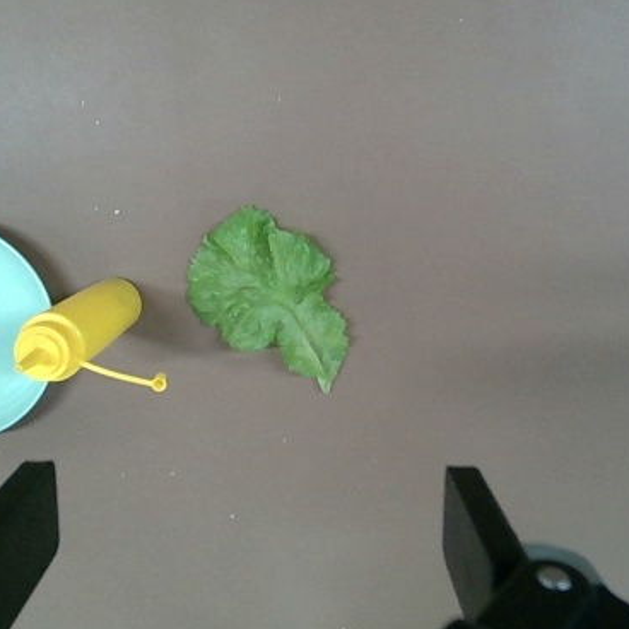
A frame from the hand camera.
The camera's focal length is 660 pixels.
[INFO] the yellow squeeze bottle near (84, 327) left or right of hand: left
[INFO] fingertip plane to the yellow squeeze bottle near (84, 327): 28.9 cm
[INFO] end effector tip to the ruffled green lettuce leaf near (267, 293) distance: 39.5 cm
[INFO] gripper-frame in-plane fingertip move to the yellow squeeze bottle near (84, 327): 13.4 cm left, 3.3 cm down
